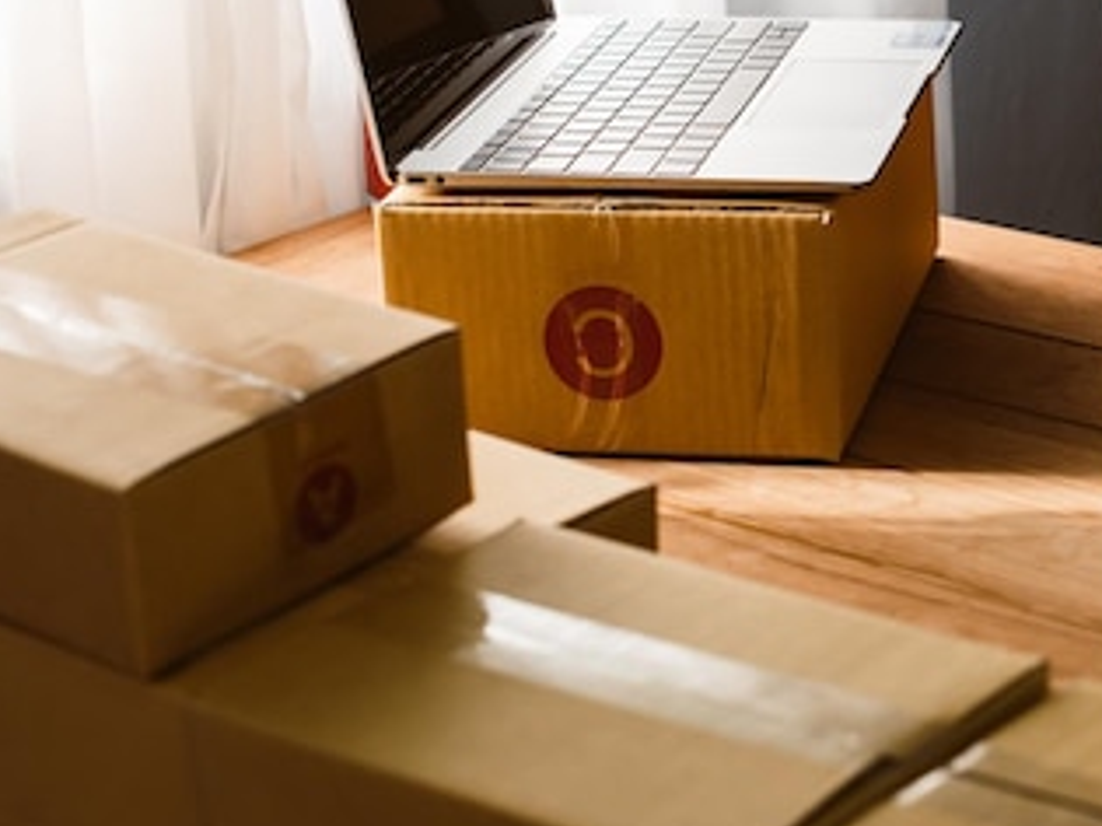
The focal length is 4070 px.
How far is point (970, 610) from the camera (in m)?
1.92
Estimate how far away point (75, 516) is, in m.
1.61
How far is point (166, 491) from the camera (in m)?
1.61
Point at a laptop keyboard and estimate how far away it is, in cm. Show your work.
Pixel: (641, 99)
Opposite edges: (470, 166), (799, 36)
Span in pixels = sqrt((799 - 470)**2 + (166 - 36)**2) = 354 px
Physical span ~ 19.3 cm
Depth = focal length * physical span / span in pixels = 4070 * 19.3 / 354 = 221.9 cm
